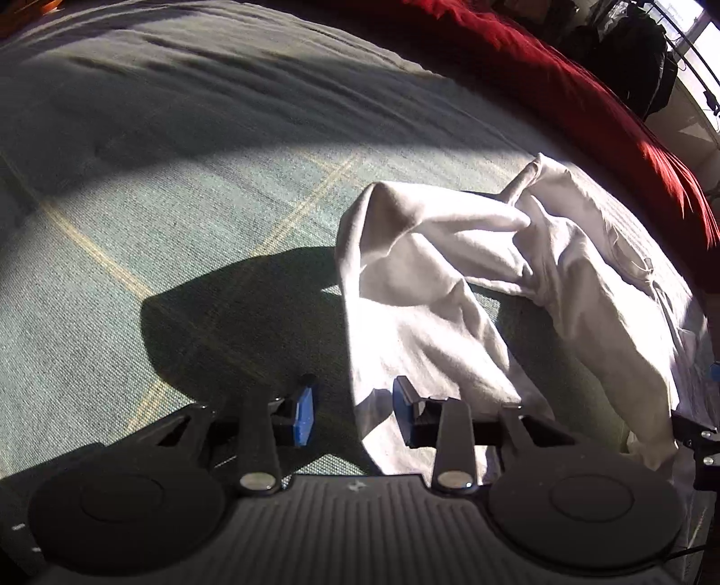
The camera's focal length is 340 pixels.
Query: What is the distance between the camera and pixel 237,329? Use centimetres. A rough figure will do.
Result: 16 centimetres.
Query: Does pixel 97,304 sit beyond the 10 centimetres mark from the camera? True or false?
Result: True.
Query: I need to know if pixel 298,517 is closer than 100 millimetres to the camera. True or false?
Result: True.
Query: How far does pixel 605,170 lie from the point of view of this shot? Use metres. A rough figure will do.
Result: 0.48 metres.
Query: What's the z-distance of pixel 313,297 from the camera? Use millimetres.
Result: 180 millimetres.
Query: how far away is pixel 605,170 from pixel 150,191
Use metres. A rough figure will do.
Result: 0.71 metres.
